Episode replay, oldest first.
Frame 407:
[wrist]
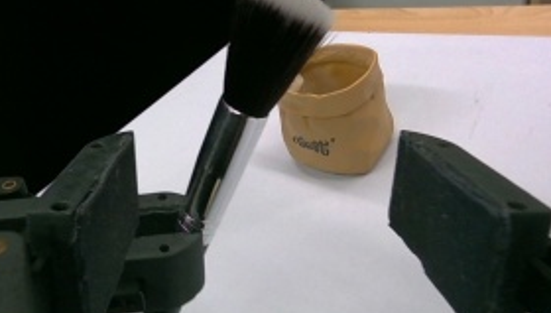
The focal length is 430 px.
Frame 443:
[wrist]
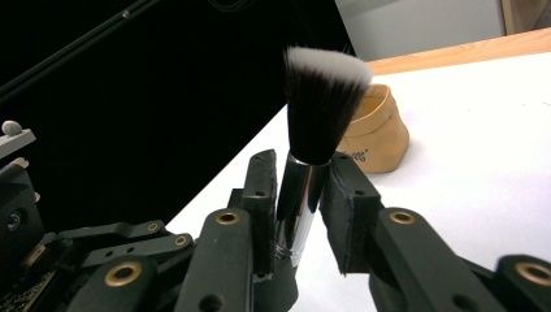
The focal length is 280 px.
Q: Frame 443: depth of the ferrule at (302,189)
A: 8.2 centimeters
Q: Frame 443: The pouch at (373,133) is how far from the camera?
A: 27.9 centimeters
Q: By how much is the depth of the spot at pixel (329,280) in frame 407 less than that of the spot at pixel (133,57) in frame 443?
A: 69.7 centimeters
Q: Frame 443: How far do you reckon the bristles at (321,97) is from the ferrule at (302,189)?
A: 2.8 centimeters
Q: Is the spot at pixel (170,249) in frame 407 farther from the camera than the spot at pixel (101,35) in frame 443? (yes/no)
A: no
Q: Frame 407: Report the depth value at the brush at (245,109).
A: 10.7 centimeters
